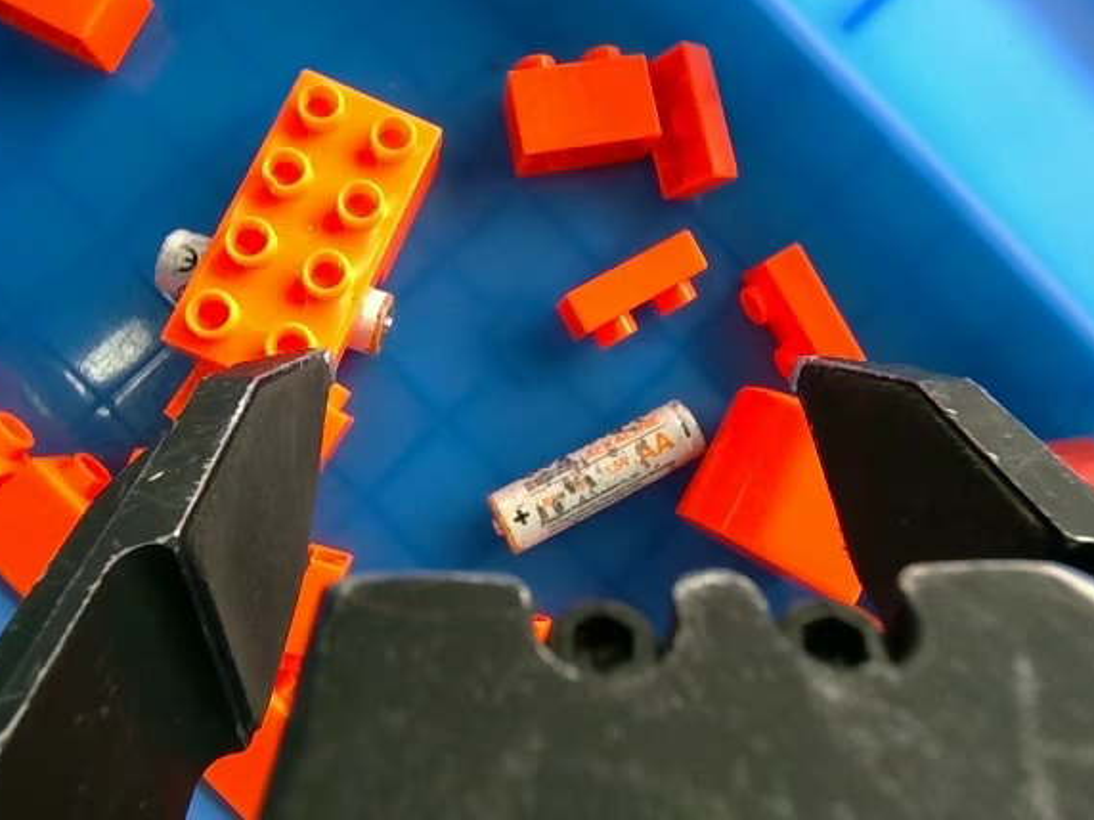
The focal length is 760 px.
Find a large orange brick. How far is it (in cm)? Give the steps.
Position in the image: (305, 218)
Opposite edges: (234, 200), (381, 278)
Size in pixels = sqrt((381 - 234)**2 + (278 - 200)**2) = 166 px
True size ~ 3.1 cm
Distance from the camera = focal length * true size / size in pixels = 760 * 3.1 / 166 = 14.2 cm
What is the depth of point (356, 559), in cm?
15.8
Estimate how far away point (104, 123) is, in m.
0.162
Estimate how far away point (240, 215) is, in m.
0.141
